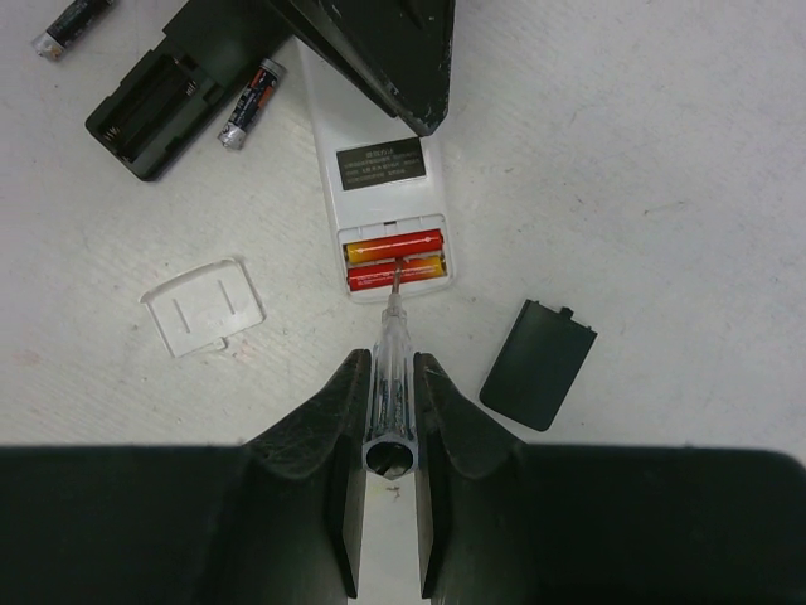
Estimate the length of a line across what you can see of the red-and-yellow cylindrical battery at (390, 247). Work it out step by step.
True size ~ 4.3 cm
Edges: (345, 255), (442, 239)
Size in the image = sqrt((442 - 345)**2 + (255 - 239)**2) = 98 px
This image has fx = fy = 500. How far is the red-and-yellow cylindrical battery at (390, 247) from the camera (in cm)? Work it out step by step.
Depth = focal length * true size / size in the image = 500 * 4.3 / 98 = 21.9 cm
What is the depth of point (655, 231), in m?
0.241
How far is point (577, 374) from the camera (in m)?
0.246
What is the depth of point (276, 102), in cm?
22.9
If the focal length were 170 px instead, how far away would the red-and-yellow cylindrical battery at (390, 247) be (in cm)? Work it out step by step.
Depth = focal length * true size / size in the image = 170 * 4.3 / 98 = 7.5 cm
